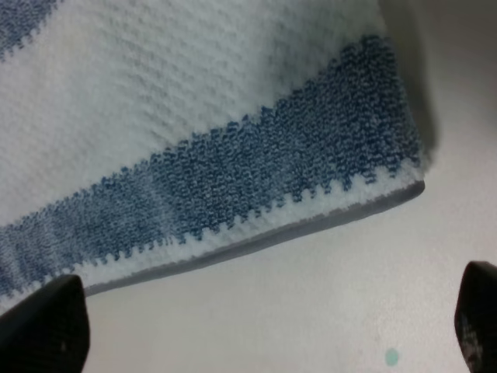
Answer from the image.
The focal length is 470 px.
The remaining forward travel before the fingers are even with the thin grey stitched hem at column 256, row 242 is 8.8 cm.
